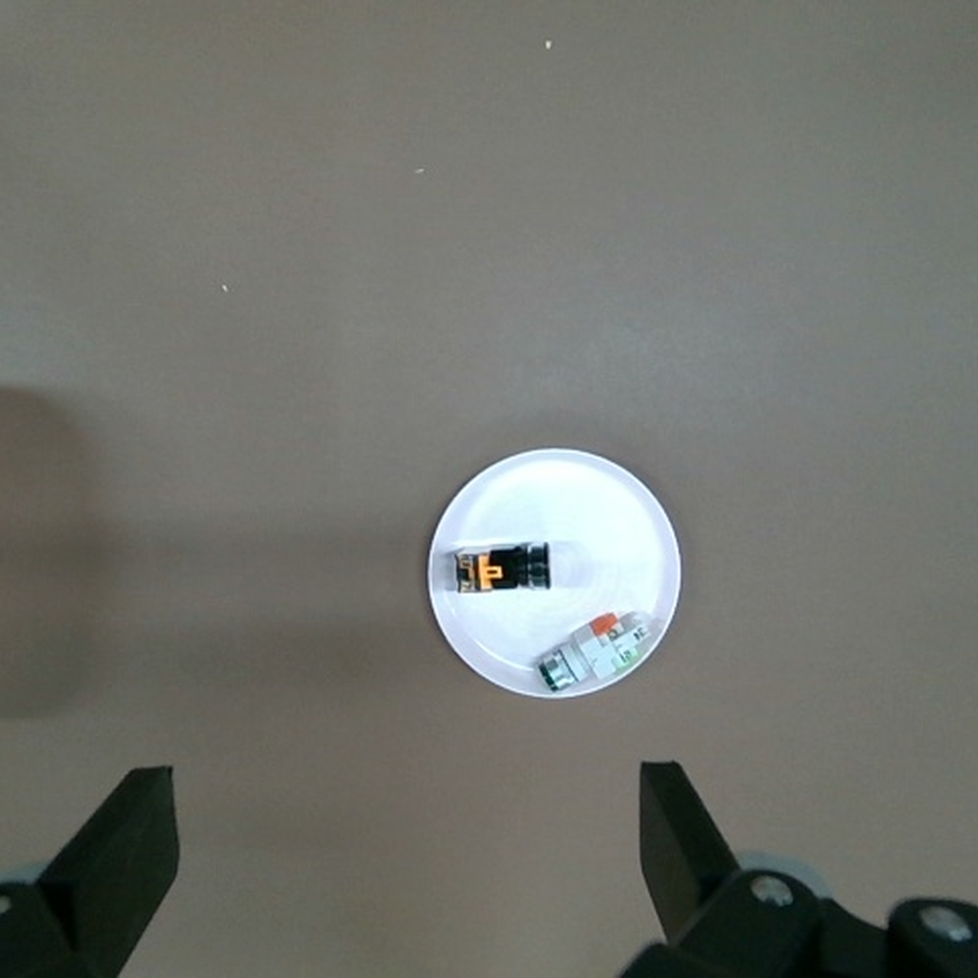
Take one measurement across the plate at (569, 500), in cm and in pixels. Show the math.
True size ≈ 18.6 cm
Edge pixels: (428, 573), (679, 573)
Apparent size = 679 - 428 = 251 px
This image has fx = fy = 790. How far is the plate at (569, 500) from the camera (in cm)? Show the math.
Distance = focal length * true size / apparent size = 790 * 18.6 / 251 = 58.5 cm
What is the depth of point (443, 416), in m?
0.589
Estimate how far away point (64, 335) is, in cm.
59.0
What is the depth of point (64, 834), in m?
0.621
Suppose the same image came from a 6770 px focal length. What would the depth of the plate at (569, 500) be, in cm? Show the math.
Distance = focal length * true size / apparent size = 6770 * 18.6 / 251 = 501.7 cm
